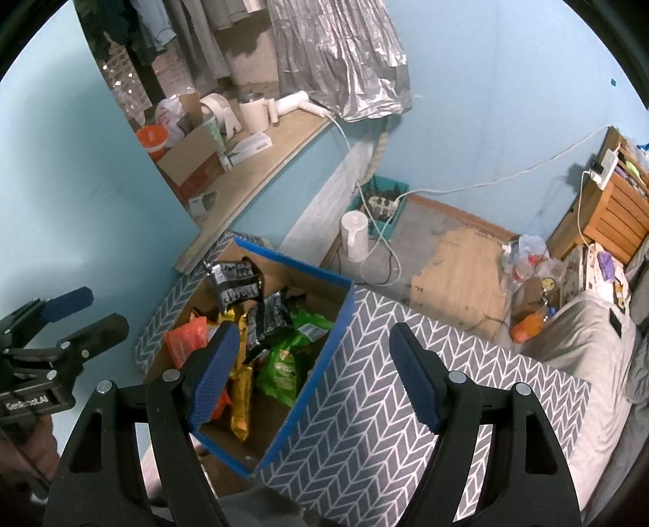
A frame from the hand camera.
How big is the depth gap between the point at (355, 235) and point (348, 284)? Tell me briefly.
=> 73.1 cm, approximately.
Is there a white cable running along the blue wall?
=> Yes, there is.
Would you say point (347, 412) or point (231, 130) is farther from the camera? Answer in a sentence.
=> Point (231, 130) lies farther out.
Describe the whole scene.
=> A blue-edged open box of colourful snack-like packets sits on a surface with a grey and white chevron pattern, with black gripper parts around it. Behind it are light blue walls, a wooden ledge holding assorted items, and a silvery sheet hanging above. A wooden cabinet and some pale fabric are on the right.
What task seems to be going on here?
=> Probably picking up or sorting packets in a box.
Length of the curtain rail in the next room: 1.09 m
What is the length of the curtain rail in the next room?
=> The curtain rail in the next room is 1.09 m long.
